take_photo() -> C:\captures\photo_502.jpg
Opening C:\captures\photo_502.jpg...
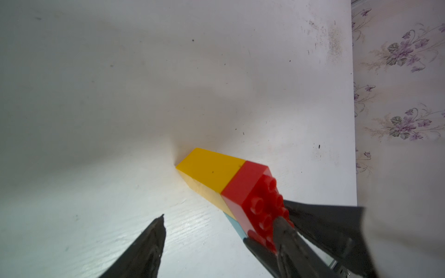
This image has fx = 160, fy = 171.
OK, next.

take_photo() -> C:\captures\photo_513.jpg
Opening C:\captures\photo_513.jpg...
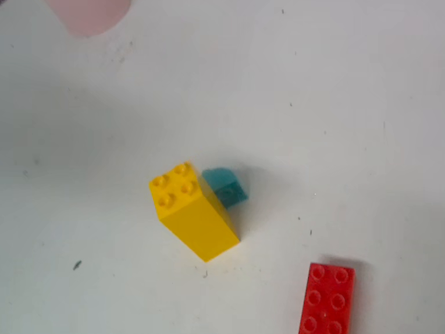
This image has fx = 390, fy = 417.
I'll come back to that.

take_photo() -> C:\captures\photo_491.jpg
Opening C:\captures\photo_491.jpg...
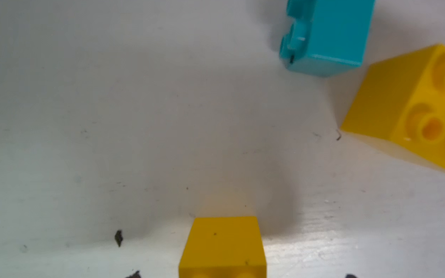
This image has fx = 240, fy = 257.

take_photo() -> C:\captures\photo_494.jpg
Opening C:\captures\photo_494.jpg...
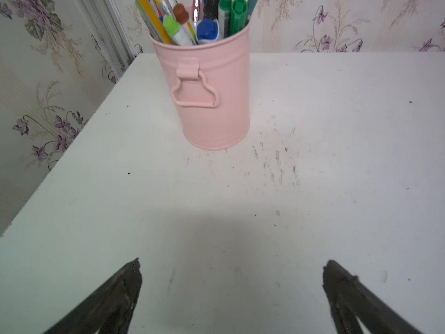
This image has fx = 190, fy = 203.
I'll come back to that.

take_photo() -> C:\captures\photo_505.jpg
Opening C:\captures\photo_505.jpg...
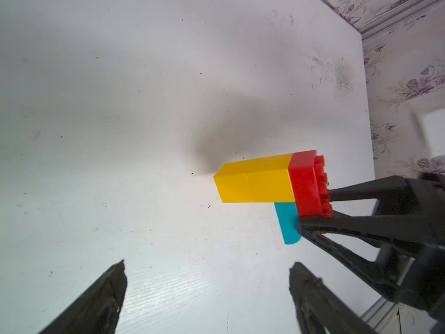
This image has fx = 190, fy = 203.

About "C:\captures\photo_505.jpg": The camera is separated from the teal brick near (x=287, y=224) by 20.1 cm.
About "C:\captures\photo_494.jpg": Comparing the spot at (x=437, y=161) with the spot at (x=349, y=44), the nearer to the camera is the spot at (x=437, y=161).
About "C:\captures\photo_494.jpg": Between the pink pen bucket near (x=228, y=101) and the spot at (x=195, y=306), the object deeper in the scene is the pink pen bucket near (x=228, y=101).
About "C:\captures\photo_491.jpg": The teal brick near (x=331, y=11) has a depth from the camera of 7.9 cm.
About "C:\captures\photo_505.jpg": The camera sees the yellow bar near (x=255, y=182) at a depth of 19.3 cm.
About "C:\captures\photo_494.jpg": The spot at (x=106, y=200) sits 21.5 cm from the camera.
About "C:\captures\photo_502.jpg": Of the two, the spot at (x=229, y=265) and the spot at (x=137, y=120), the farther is the spot at (x=229, y=265).
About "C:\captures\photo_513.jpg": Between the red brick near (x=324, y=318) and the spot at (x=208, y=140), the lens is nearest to the red brick near (x=324, y=318).
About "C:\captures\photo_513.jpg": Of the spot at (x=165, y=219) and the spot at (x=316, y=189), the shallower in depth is the spot at (x=165, y=219).
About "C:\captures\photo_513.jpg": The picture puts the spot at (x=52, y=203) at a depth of 42.2 cm.
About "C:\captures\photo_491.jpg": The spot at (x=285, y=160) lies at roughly 11.5 cm from the camera.
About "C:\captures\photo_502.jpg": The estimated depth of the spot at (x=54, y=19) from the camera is 11.7 cm.
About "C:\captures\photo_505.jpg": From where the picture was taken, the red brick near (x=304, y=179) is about 16.8 cm away.
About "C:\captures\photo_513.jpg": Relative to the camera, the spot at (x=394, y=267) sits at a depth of 27.2 cm.
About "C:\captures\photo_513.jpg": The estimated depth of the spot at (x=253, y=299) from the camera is 29.8 cm.
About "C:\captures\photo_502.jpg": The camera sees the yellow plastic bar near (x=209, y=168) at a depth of 14.0 cm.
